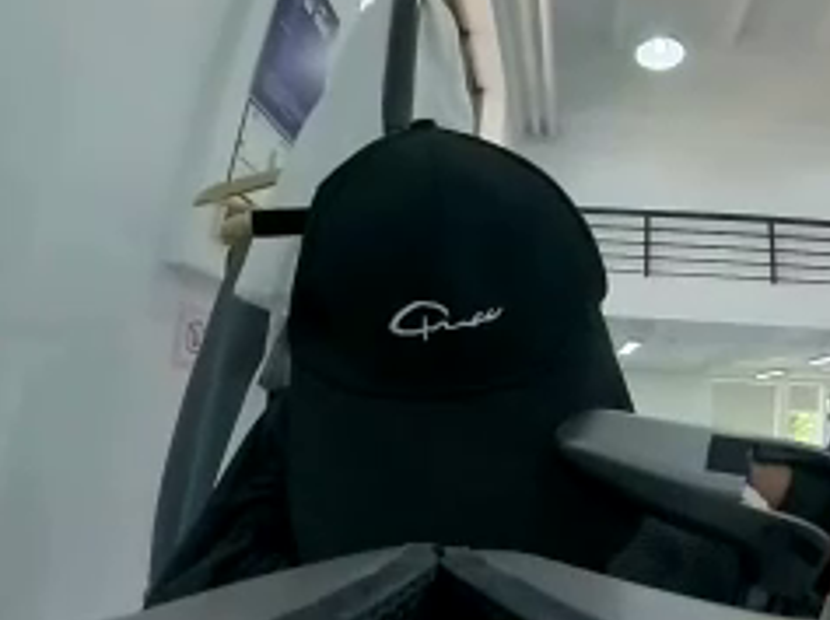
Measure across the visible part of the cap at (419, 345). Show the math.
True size ≈ 15.5 cm
Edge pixels: (288, 345), (611, 345)
Size in the image = 611 - 288 = 323 px
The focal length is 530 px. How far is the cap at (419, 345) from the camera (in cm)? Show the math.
Distance = focal length * true size / size in the image = 530 * 15.5 / 323 = 25.4 cm
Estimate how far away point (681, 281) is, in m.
5.601
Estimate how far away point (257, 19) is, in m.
1.059
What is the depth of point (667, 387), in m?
6.616
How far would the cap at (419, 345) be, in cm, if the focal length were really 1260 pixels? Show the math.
Distance = focal length * true size / size in the image = 1260 * 15.5 / 323 = 60.5 cm
